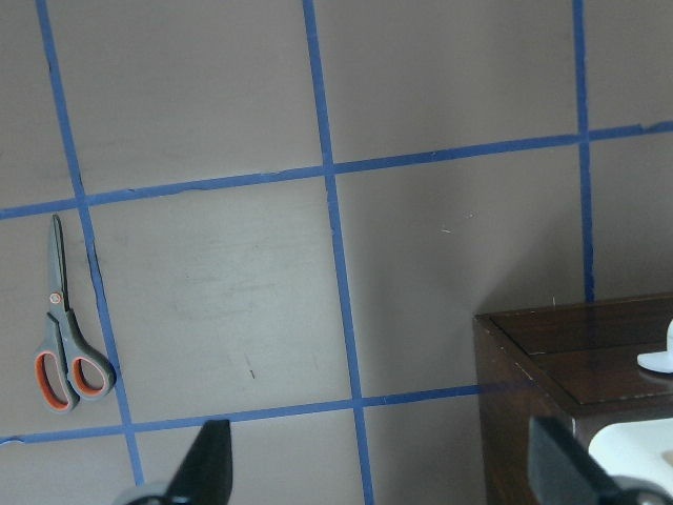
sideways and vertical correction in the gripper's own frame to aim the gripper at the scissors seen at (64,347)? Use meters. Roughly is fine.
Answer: Move the gripper 0.29 meters left and 0.07 meters down.
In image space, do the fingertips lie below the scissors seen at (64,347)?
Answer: Yes.
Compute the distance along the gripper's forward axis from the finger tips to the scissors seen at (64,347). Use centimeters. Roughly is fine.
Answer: 33 centimeters.
